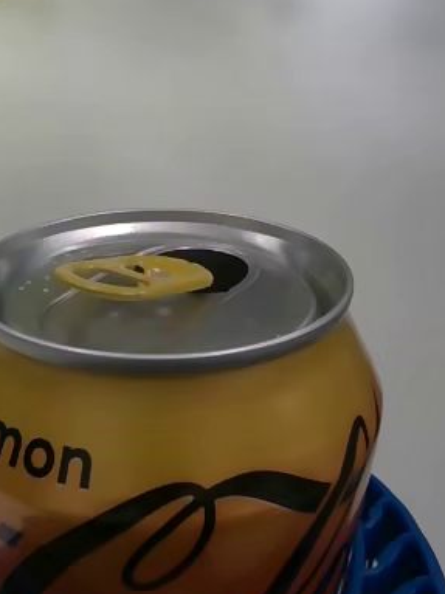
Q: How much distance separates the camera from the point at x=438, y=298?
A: Depth: 366 millimeters.
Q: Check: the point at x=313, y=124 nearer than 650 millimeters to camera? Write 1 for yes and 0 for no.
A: 1
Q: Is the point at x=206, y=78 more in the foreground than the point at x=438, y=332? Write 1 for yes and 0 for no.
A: 0
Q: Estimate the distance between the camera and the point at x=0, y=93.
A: Around 406 millimeters.
